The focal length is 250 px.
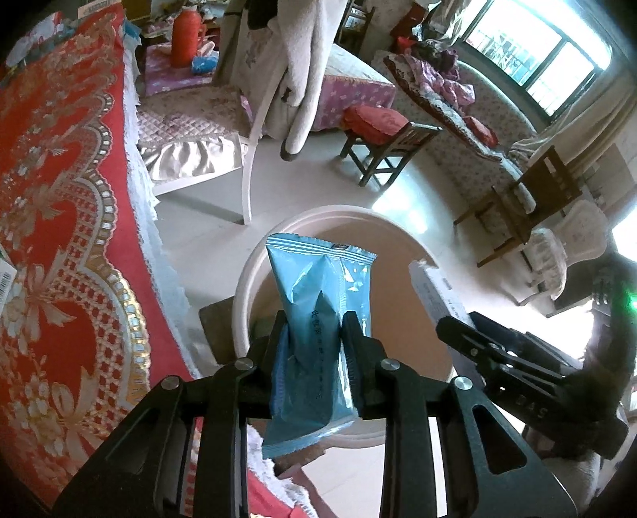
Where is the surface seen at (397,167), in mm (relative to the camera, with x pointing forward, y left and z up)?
(1331, -491, 551)

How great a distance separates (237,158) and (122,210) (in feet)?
1.802

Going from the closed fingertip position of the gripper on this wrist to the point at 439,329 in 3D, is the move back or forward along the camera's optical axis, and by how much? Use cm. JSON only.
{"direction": "forward", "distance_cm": 2.4}

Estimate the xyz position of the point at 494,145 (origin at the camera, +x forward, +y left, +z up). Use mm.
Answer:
(1575, -1592, 1024)

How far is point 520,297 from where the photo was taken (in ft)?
4.905

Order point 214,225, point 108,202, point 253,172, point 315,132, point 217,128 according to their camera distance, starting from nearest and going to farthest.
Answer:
point 108,202 < point 217,128 < point 214,225 < point 253,172 < point 315,132

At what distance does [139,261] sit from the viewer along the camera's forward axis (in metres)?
0.164

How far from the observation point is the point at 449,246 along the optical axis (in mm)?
1395

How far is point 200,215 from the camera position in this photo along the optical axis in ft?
3.164

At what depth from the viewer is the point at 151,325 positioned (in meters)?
0.144

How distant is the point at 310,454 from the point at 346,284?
42.3 cm

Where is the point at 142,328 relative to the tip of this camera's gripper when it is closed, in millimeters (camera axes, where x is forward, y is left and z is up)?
(4, 119, -12)

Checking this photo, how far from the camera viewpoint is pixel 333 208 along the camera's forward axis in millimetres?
275

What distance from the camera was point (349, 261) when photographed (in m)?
0.142

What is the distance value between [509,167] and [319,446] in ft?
6.730

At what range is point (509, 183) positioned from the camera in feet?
4.328

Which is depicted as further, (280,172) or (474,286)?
(474,286)

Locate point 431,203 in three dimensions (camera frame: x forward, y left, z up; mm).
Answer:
(1518, -793, 390)

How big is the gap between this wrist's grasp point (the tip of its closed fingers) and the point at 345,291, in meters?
0.025

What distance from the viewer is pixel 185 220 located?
3.063ft

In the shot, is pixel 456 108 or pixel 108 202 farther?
pixel 456 108

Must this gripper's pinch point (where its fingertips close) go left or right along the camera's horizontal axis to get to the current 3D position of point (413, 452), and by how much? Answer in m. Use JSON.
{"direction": "right", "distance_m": 0.023}

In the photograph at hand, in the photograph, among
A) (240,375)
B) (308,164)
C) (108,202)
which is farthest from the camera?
(308,164)

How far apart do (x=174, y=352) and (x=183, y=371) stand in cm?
1.5

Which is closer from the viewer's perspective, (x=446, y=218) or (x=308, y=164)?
(x=308, y=164)

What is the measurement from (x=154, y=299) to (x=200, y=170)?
1.777ft

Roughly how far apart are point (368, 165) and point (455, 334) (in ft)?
4.489
